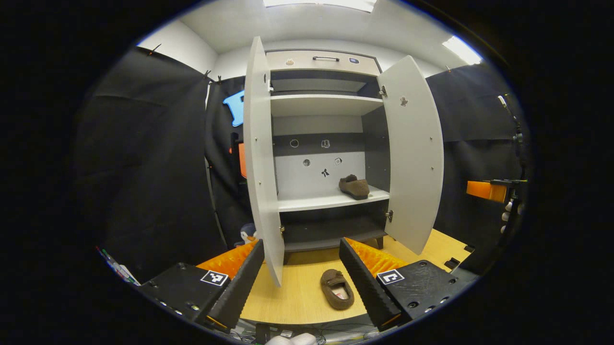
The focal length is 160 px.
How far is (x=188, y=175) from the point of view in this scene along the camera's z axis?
0.69 m

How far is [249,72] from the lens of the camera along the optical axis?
0.714 ft

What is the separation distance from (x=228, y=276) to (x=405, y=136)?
54.8cm

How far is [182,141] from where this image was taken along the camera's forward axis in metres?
0.64

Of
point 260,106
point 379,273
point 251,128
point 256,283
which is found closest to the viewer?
point 379,273

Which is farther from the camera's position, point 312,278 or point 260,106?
point 312,278

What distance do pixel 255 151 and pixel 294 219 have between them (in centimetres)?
61.1

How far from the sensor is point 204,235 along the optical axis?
0.74 m

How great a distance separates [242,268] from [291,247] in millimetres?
509

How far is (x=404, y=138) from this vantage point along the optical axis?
1.364 ft

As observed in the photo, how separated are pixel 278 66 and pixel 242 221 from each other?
105.6 cm

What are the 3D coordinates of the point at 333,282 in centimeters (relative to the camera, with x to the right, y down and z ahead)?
(8.7, 39.1, 37.0)

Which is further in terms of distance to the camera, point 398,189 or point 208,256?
point 208,256

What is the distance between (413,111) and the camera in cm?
33.6

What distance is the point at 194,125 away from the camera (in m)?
0.72

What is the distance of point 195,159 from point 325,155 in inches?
30.28

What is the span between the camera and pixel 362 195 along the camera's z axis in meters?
0.51

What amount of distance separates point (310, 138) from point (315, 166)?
15.5cm

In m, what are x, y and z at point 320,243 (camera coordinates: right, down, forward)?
(0.057, 0.309, 0.549)

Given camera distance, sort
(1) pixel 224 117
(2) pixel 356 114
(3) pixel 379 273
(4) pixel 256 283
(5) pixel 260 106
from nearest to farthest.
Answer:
(3) pixel 379 273
(5) pixel 260 106
(4) pixel 256 283
(2) pixel 356 114
(1) pixel 224 117

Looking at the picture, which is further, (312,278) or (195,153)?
(195,153)

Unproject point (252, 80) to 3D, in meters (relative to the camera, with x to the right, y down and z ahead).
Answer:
(-0.099, -0.200, 0.222)

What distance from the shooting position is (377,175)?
64.6 cm
